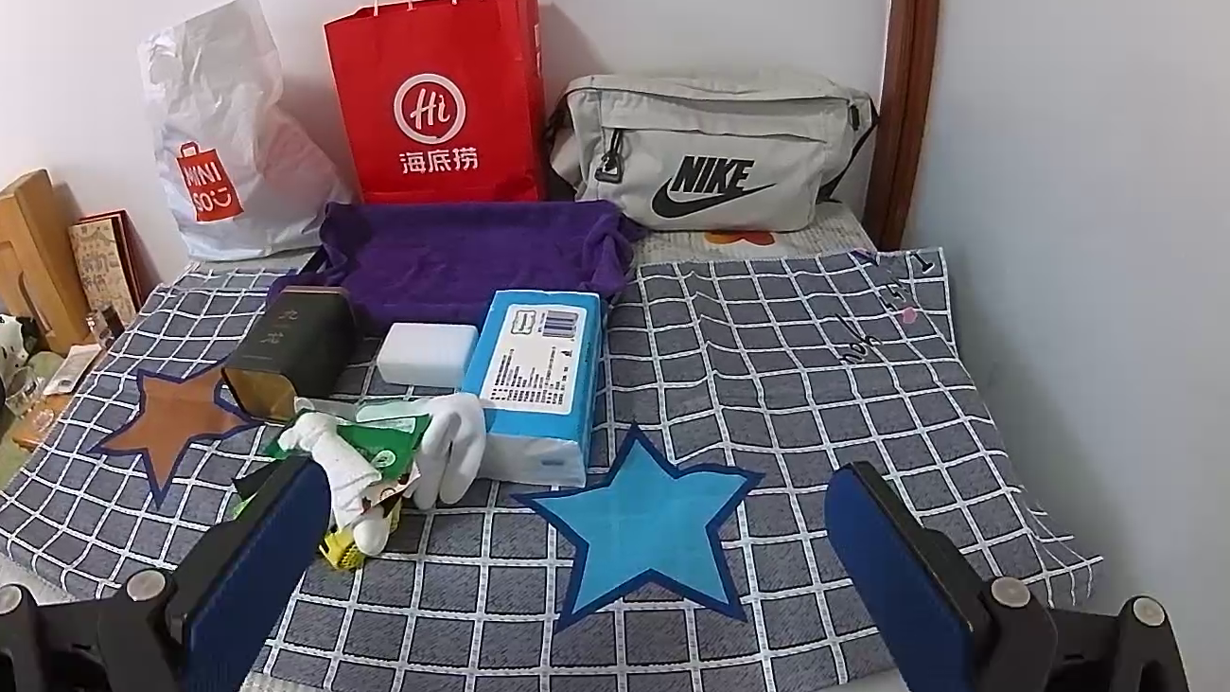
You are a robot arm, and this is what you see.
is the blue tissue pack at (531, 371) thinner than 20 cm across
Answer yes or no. yes
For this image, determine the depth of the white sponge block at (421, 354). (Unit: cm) 47.5 cm
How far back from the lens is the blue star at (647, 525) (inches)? 14.2 in
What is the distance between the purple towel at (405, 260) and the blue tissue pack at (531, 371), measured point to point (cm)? 30.0 cm
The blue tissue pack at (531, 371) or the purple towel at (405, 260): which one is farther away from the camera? the purple towel
